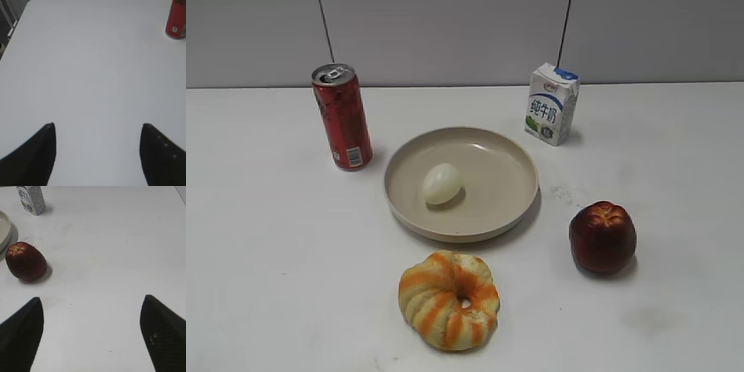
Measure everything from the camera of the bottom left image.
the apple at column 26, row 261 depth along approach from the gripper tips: 243 millimeters
